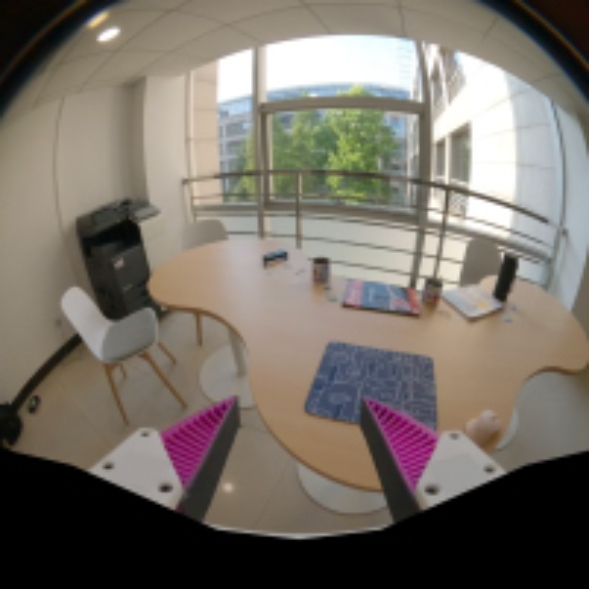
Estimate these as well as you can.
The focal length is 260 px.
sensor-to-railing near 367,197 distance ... 208.7 cm
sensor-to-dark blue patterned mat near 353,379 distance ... 57.6 cm
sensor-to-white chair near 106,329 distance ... 122.7 cm
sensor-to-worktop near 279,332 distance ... 75.4 cm
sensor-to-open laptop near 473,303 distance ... 83.8 cm
